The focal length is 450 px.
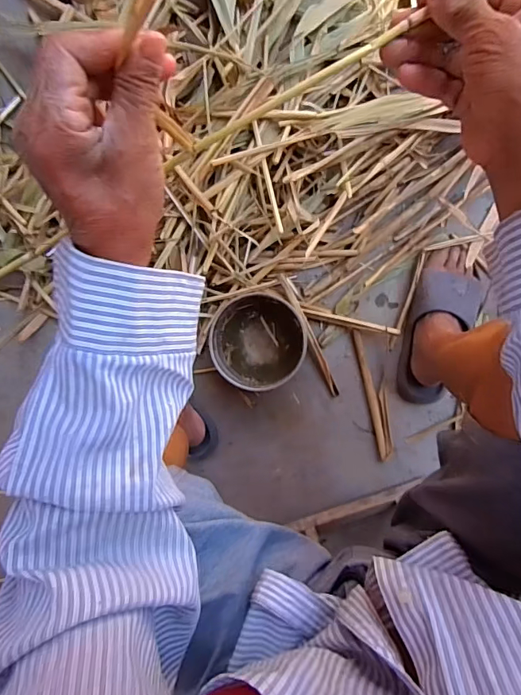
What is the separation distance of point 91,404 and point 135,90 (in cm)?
18.1

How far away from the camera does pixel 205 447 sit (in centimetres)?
82.8

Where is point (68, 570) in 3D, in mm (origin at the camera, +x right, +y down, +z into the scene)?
(-114, 132, 269)

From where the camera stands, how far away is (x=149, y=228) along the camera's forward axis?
0.262 m

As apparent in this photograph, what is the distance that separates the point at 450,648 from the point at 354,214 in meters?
0.672

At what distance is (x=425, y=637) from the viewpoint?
0.939 ft

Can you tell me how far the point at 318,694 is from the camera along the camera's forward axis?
0.282 m

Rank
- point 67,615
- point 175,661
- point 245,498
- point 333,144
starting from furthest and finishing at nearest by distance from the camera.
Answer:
point 245,498
point 333,144
point 175,661
point 67,615

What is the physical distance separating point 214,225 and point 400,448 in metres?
0.508

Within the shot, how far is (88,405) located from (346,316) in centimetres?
58.5

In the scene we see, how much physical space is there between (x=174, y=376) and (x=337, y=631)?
23.7 centimetres

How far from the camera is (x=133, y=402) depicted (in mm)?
298

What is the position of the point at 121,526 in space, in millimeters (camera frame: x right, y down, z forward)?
(-91, 117, 298)

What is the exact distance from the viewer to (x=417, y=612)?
30.0cm

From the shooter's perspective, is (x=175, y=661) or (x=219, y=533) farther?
(x=219, y=533)

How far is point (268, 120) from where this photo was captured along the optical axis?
28.03 inches

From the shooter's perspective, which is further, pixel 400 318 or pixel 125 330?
pixel 400 318

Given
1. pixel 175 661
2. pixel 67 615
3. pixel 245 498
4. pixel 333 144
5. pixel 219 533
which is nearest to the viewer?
pixel 67 615

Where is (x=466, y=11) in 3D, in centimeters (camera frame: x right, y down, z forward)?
(11.8, -19.3, 25.6)

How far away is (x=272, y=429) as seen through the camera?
32.70 inches

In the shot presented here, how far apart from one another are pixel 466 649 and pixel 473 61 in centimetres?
33.4

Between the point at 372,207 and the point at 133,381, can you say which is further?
the point at 372,207

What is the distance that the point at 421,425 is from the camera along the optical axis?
2.656 ft
